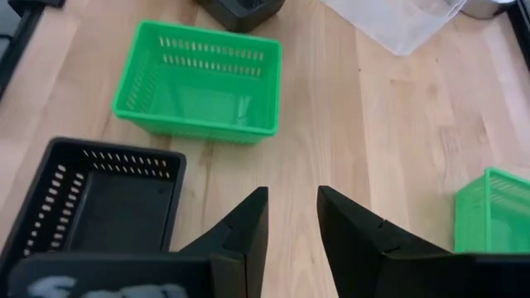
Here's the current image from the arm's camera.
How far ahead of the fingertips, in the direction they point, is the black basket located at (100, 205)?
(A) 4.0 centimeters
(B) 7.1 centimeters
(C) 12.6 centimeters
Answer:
C
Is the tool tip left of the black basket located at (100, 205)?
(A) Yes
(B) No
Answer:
B
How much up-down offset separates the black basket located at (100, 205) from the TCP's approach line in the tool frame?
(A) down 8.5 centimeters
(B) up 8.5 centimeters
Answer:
A
